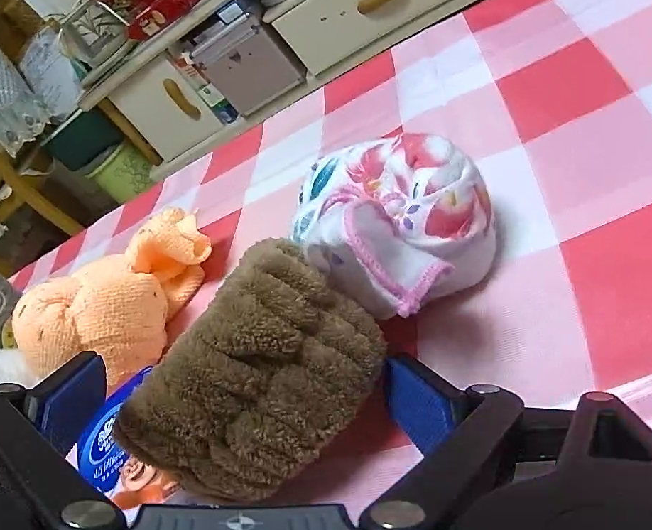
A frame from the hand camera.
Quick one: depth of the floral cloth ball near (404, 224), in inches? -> It's roughly 5.9 inches from the lens.
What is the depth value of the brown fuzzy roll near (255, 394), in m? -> Roughly 0.131 metres.
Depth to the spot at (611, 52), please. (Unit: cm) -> The camera is 19.3 centimetres from the spot at (611, 52).
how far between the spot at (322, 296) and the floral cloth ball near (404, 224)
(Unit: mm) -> Roughly 32 millimetres.
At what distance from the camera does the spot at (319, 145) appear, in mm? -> Around 295 millimetres.
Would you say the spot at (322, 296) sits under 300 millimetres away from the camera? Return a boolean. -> true
